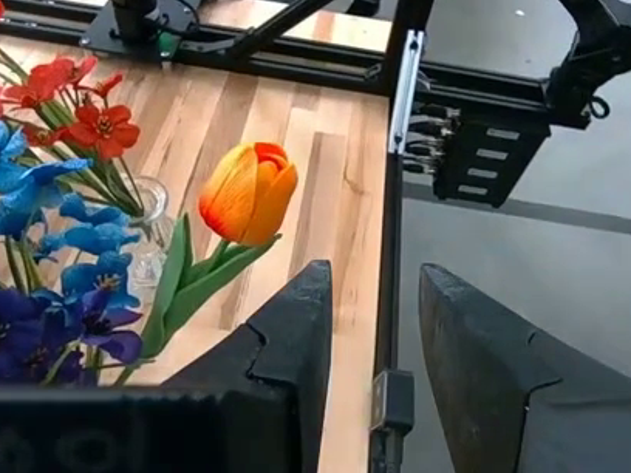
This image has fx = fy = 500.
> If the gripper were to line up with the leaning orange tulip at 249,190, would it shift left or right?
Left
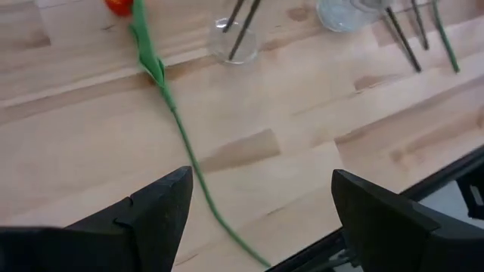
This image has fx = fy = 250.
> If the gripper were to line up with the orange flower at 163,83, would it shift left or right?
Left
